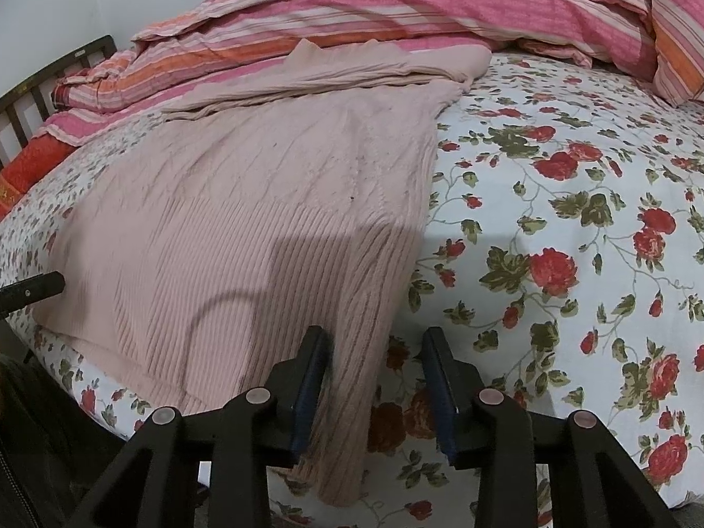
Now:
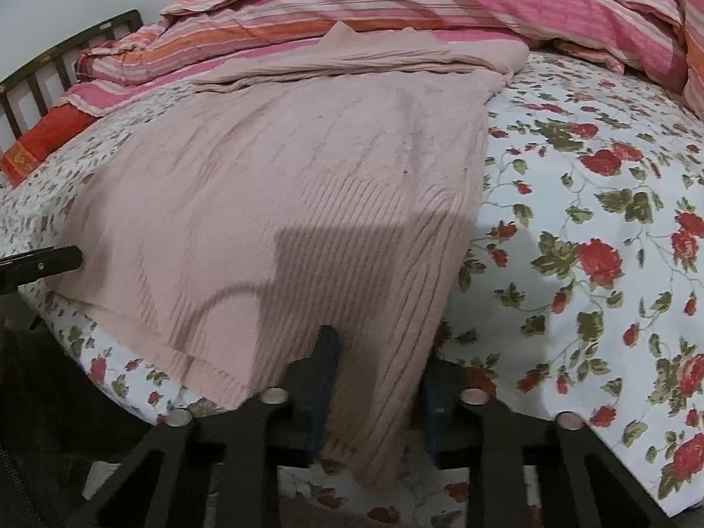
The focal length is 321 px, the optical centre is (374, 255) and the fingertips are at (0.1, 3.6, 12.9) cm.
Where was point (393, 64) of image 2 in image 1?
[352, 81]
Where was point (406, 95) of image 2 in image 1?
[354, 117]
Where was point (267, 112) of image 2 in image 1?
[228, 142]
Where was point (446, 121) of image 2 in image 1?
[390, 142]
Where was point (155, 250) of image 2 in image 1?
[131, 284]
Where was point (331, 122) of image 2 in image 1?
[284, 150]
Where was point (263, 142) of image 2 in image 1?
[223, 174]
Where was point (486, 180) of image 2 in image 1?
[434, 198]
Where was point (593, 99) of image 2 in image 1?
[554, 99]
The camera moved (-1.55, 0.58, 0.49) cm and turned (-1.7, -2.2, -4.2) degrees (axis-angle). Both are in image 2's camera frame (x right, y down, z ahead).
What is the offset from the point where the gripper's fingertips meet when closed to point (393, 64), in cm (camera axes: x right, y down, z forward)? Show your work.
In image 1: (352, 81)
Lens distortion: too large to triangulate
Depth by eye ≈ 25.3 cm
Right of the camera ≈ 1.7 cm
Down from the camera ≈ -17.3 cm
Offset = (right, down, depth) - fingertips = (1.7, -17.3, 25.3) - (0.1, 3.6, 12.9) = (1.6, -20.9, 12.4) cm
Between the fingers? no
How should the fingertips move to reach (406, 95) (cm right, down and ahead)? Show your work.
In image 1: (354, 117)
Lens distortion: too large to triangulate
Depth by eye ≈ 18.8 cm
Right of the camera ≈ 2.0 cm
Down from the camera ≈ -10.3 cm
Offset = (right, down, depth) - fingertips = (2.0, -10.3, 18.8) - (0.1, 3.6, 12.9) = (1.9, -13.9, 5.9) cm
Between the fingers? no
